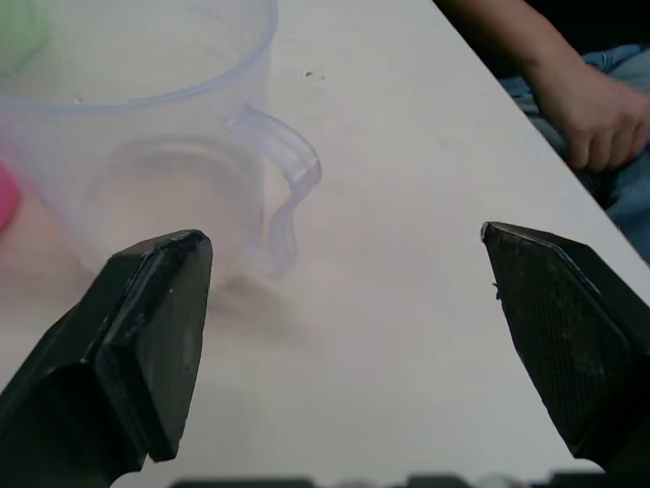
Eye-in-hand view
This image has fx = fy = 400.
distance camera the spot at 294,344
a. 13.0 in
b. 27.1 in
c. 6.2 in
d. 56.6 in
c
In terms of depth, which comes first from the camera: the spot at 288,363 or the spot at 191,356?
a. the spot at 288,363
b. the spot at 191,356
b
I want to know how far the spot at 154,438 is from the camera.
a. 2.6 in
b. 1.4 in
a
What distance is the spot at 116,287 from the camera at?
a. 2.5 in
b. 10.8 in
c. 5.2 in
a
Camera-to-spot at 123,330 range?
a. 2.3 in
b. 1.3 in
a
